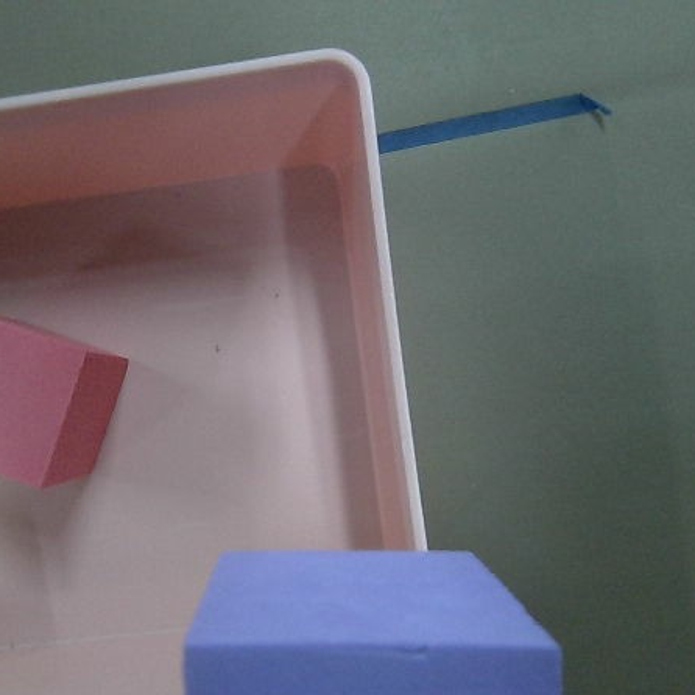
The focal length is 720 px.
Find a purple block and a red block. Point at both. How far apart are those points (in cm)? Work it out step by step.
Purple block: at (318, 647), depth ≈ 9.6 cm
Red block: at (17, 401), depth ≈ 30.0 cm
Gap across the image ≈ 12.1 cm
Depth gap = 30.0 - 9.6 = 20.4 cm
Distance = √(gap across the image² + depth gap²) = √(12.1² + 20.4²) = 23.7 cm
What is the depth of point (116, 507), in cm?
35.9
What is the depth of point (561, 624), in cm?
34.9
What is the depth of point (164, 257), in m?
0.359
